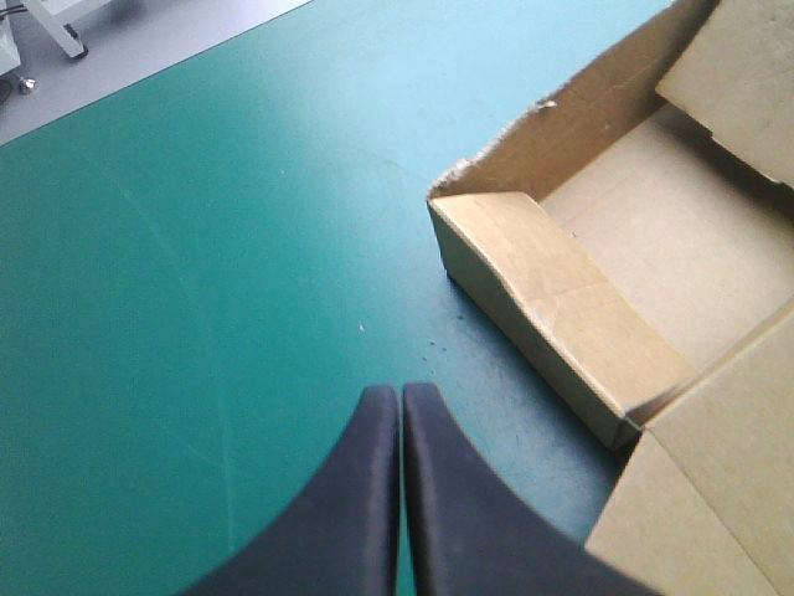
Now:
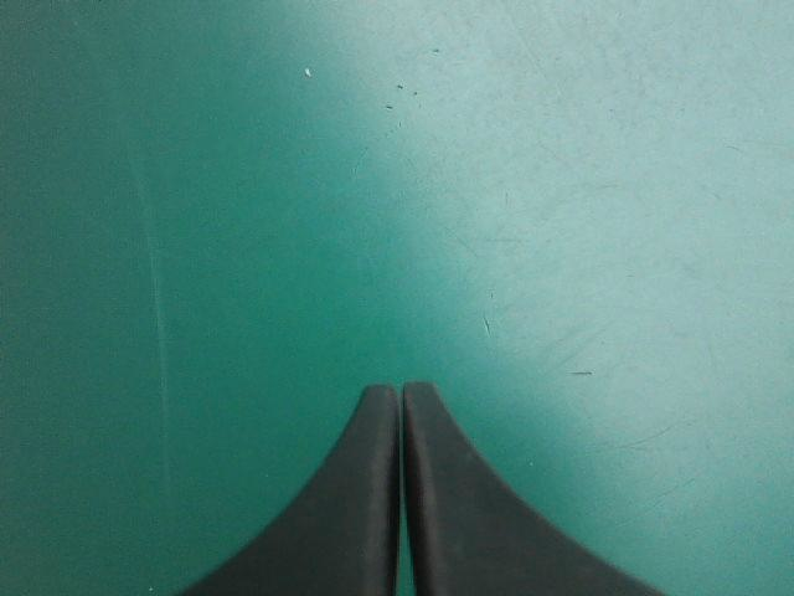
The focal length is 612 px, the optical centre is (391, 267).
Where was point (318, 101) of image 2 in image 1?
[369, 351]
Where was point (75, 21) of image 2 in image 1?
[183, 277]
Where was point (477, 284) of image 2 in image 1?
hidden
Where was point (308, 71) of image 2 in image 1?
[362, 327]
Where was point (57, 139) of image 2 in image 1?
[161, 370]
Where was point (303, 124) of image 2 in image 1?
[357, 369]
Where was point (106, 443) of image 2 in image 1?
out of view
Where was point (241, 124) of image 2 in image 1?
[309, 366]
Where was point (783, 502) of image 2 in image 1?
out of view
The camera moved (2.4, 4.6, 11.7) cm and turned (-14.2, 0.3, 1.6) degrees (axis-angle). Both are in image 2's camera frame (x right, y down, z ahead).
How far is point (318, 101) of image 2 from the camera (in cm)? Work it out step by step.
Same point in image 1: (369, 351)
Lens distortion: small
Corrected for the turn = (369, 351) rotated by (14.2, -0.3, -1.6) degrees = (366, 199)
Disparity in y = 199 - 101 = 98 px
Pixels from centre = 199 - 267 = -68 px
Depth = (focal length × move down - pixels from centre × move ahead) / disparity = (612 × 4.6 - (-68) × 11.7) / 98 = (2815.2 - (-795.6)) / 98 = 3610.8 / 98 = 36.8 cm
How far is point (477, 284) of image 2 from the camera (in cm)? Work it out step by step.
Same point in image 1: hidden, so can't triangulate
Depth by eye ≈ 32.4 cm
